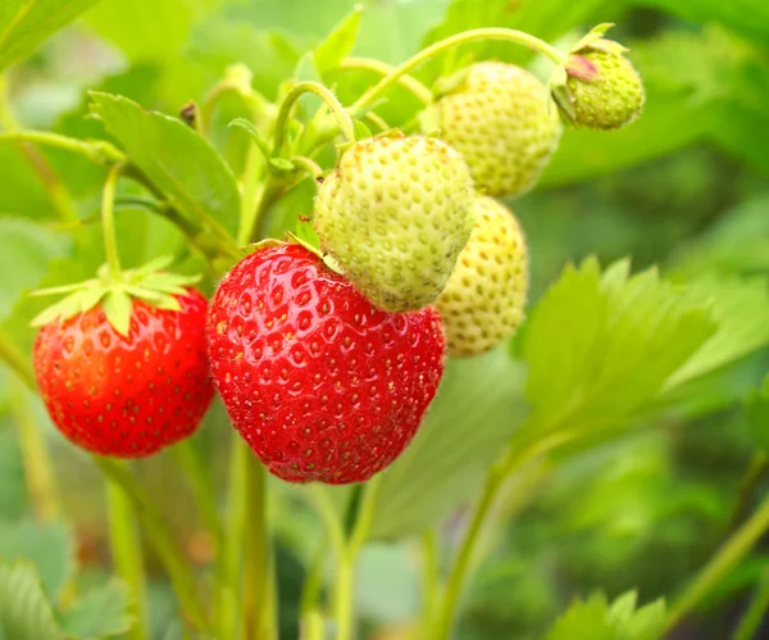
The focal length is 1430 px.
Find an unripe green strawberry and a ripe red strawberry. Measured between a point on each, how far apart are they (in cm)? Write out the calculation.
Unripe green strawberry: pixel (396, 218), depth ~ 18.9 cm
Ripe red strawberry: pixel (318, 367), depth ~ 20.6 cm
Difference in the image plane ~ 2.3 cm
Depth difference = 20.6 - 18.9 = 1.7 cm
Distance = sqrt(difference in the image plane**2 + depth difference**2) = sqrt(2.3**2 + 1.7**2) = 2.9 cm
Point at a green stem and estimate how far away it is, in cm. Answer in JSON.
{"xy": [449, 45], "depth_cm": 20.9}
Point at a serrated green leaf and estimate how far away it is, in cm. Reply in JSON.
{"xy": [605, 346], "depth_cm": 27.4}
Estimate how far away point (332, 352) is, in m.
0.205
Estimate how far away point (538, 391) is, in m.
0.290
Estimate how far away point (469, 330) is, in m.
0.237
